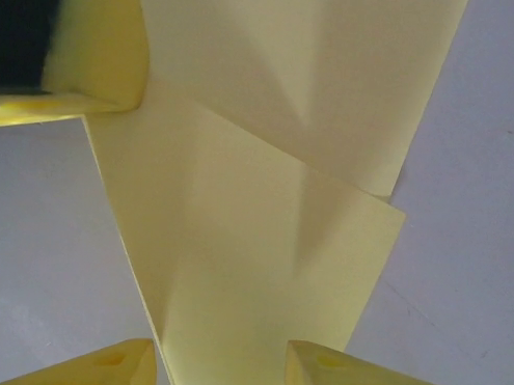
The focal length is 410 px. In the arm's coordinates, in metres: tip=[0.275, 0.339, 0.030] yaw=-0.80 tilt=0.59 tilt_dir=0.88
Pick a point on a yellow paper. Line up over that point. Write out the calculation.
Yellow paper: pixel (319, 57)
Where the gripper would land: (224, 345)
Offset right in the image ≈ 0.027 m
Offset up in the image ≈ 0.080 m
Image right, in the arm's axes = (cos(yaw), sin(yaw)) = (cos(-0.80), sin(-0.80)) = (0.697, -0.717)
Image up, in the arm's axes = (-sin(yaw), cos(yaw)) = (0.717, 0.697)
Move = offset right × image right + offset up × image up = 0.027 × (0.697, -0.717) + 0.080 × (0.717, 0.697) = (0.076, 0.036) m
Goal = tip + move = (0.275, 0.339) + (0.076, 0.036) = (0.351, 0.375) m
Length of the move = √(0.076² + 0.036²) = 0.084 m
Lined up before moving (within 0.02 m)? 0.084 ≥ 0.02, so no
